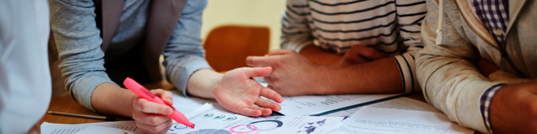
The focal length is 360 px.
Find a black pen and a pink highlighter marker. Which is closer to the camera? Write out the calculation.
Black pen: at (83, 116), depth ~ 65.0 cm
Pink highlighter marker: at (156, 100), depth ~ 53.2 cm
Comparison: 53.2 < 65.0
Closer to the camera: pink highlighter marker
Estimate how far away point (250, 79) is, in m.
0.697
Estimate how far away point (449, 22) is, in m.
0.637
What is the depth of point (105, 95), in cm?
64.5
